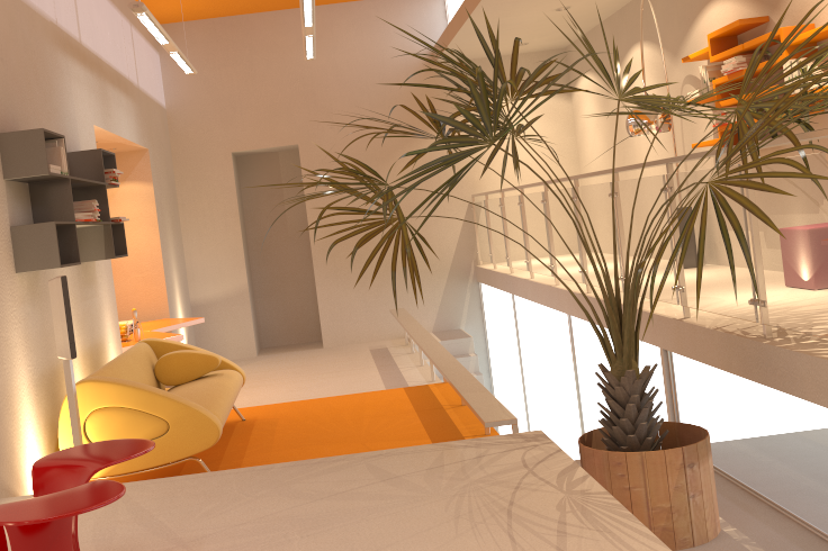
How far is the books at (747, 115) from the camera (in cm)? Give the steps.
Edge pixels: (732, 116), (763, 117)
True span ≈ 22.8 cm
Span in pixels = √((763 − 732)² + (117 − 116)²) = 31 px
Focal length ≈ 1000 px
Depth = focal length × true span ÷ span in pixels = 1000 × 22.8 ÷ 31 = 735.5 cm
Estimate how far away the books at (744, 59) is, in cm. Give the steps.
Edge pixels: (722, 64), (766, 57)
True span ≈ 32.4 cm
Span in pixels = √((766 − 722)² + (64 − 57)²) = 45 px
Depth = focal length × true span ÷ span in pixels = 1000 × 32.4 ÷ 45 = 720.0 cm
